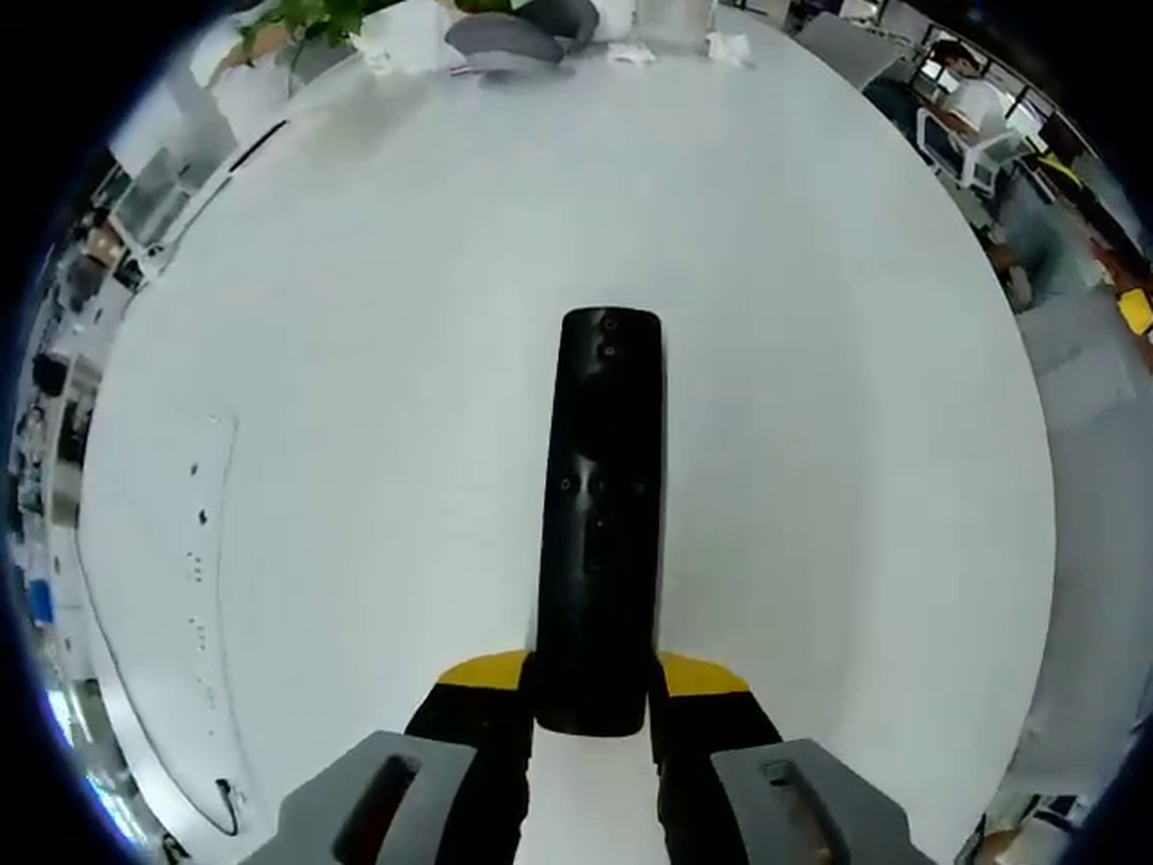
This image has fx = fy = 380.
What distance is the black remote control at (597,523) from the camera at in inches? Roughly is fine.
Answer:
4 in.
